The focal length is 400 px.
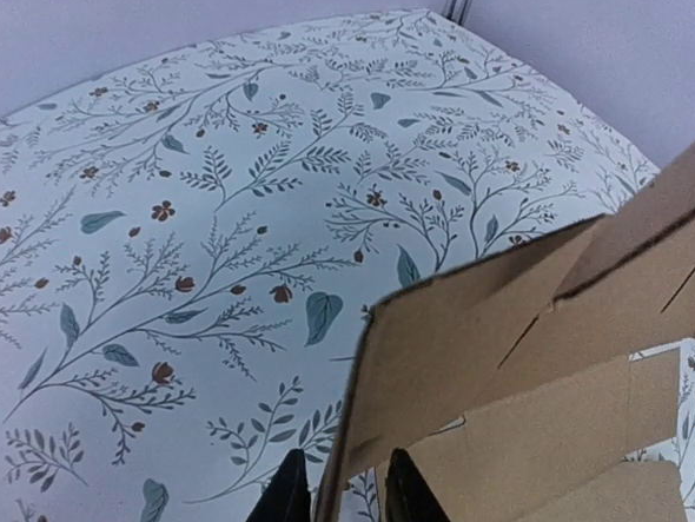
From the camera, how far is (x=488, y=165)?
31.5 cm

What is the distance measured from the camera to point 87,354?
0.592 feet

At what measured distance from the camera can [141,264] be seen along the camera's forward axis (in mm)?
217

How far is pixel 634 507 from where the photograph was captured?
0.159 metres

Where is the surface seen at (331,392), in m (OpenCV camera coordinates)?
(-0.008, 0.065, 0.190)

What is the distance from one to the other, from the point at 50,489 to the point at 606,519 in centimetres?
28.7

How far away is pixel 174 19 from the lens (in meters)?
0.348

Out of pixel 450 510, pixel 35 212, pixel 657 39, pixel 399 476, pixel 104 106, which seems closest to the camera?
pixel 399 476

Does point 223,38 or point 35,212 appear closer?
point 35,212

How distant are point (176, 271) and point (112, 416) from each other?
3.54 inches

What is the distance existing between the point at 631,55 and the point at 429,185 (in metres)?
0.390

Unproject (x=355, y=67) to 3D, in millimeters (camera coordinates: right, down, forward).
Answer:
(8, -200, 383)

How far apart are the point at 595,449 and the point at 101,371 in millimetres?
269

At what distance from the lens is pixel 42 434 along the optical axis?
15.0 centimetres

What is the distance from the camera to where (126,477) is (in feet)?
0.489

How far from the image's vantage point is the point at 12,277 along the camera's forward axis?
19.6 cm

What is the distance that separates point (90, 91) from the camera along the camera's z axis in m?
0.318

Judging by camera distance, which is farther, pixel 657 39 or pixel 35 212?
pixel 657 39

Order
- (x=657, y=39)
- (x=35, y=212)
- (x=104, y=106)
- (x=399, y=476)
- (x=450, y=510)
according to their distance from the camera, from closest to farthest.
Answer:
(x=399, y=476) < (x=450, y=510) < (x=35, y=212) < (x=104, y=106) < (x=657, y=39)

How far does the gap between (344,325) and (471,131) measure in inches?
9.09

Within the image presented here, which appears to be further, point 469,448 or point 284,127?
point 284,127

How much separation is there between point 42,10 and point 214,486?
1.351 ft

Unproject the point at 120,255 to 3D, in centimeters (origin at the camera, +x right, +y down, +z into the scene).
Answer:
(-13.8, -0.4, 21.8)
